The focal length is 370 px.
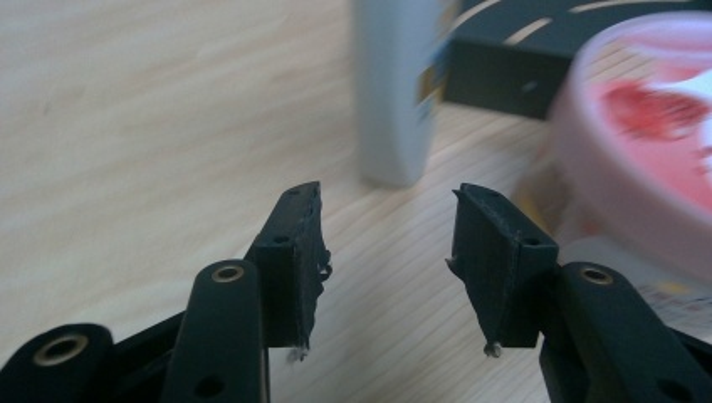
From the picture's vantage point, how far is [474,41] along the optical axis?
0.581 ft

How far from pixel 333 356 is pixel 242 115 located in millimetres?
143

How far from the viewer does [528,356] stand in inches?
5.21

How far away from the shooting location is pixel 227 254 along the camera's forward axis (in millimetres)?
160

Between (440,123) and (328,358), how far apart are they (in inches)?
5.25

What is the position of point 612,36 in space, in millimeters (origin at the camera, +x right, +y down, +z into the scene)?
(90, -58, 127)

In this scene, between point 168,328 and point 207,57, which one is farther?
point 207,57

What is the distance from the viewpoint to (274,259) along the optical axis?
0.075m

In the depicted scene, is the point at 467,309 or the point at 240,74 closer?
the point at 467,309

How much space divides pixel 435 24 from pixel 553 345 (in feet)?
0.304

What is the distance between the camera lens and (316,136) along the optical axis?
0.648ft

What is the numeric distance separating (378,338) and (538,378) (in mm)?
58

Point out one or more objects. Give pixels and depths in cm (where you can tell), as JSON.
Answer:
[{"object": "tub", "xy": [647, 143]}, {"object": "white bottle", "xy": [397, 93], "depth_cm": 11.9}]

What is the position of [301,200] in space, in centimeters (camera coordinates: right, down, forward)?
(-1.5, 0.0, 9.7)

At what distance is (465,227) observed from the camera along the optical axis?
0.098 meters

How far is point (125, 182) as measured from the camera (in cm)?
18.5

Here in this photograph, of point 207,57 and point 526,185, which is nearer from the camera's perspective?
point 526,185

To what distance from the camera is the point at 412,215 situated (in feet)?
0.551
